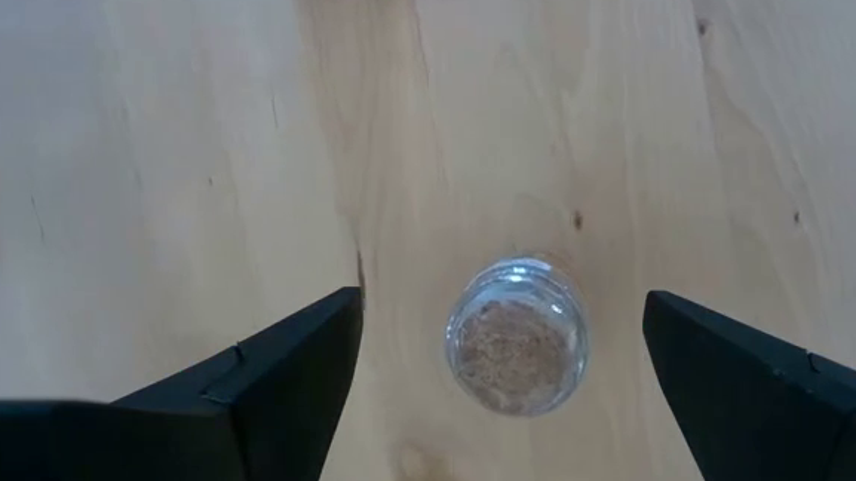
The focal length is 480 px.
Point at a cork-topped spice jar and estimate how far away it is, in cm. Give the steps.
Location: (517, 330)
Edge pixels: (445, 335), (586, 335)
Apparent size = 586 - 445 = 141 px
True size: about 3.7 cm
Depth = focal length * true size / apparent size = 480 * 3.7 / 141 = 12.6 cm
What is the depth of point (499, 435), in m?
0.186
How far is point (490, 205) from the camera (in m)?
0.179
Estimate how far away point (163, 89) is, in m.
0.209
